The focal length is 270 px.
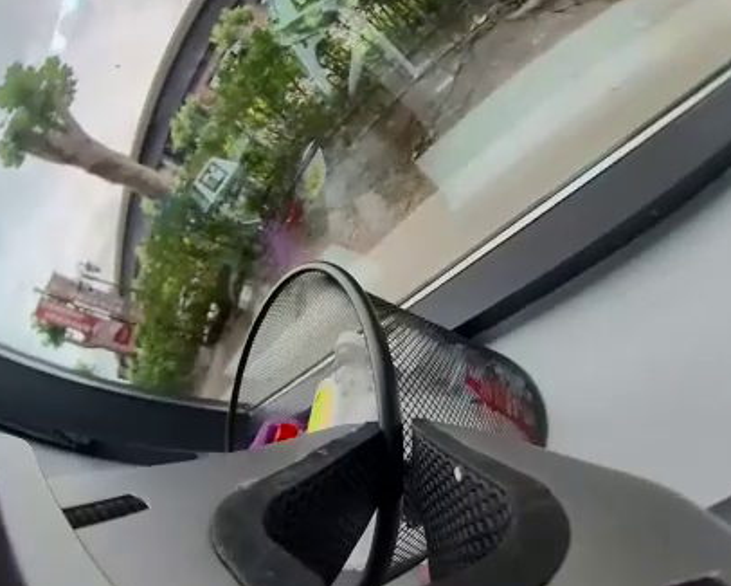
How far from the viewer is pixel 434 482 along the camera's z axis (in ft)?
0.270

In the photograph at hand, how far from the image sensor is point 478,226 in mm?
319

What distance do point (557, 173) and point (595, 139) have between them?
0.061 m

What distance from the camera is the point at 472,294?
1.000 ft

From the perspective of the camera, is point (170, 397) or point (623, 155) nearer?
point (623, 155)

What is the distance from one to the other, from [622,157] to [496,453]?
0.315m

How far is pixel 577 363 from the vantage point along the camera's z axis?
0.739 feet

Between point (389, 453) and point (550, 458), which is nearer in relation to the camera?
point (550, 458)

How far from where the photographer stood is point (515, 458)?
0.069 m

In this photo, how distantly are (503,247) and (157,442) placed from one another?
0.764 meters

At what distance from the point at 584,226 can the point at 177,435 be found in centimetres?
81.9

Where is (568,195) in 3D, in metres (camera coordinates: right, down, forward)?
(0.215, -0.105, 0.238)

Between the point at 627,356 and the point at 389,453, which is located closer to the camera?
the point at 389,453

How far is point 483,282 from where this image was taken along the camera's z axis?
0.977 ft

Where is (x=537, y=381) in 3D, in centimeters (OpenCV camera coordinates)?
(18.3, 9.6, 25.2)

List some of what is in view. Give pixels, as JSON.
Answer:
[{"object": "rim wire", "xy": [386, 402]}]

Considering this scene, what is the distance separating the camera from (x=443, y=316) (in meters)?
0.330

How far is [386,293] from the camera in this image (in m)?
0.413
